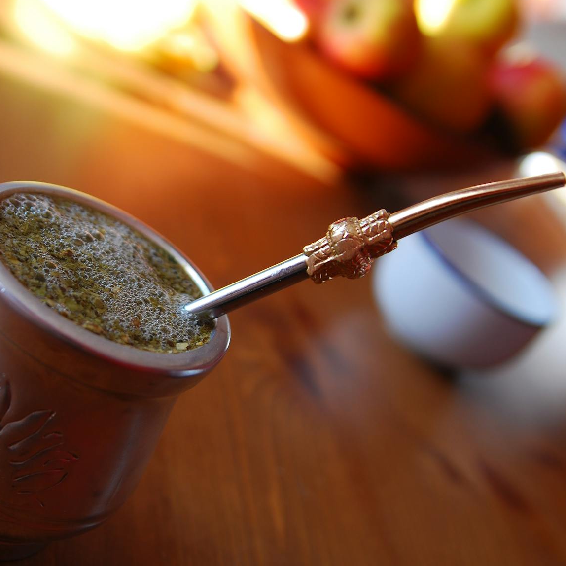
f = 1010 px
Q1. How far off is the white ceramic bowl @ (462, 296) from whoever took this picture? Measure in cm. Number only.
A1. 51

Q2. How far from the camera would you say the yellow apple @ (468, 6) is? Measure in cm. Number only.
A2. 65

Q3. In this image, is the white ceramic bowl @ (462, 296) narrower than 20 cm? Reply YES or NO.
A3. YES

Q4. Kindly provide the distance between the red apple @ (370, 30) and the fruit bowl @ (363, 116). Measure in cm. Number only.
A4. 5

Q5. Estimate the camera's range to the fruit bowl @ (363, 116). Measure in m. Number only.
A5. 0.64

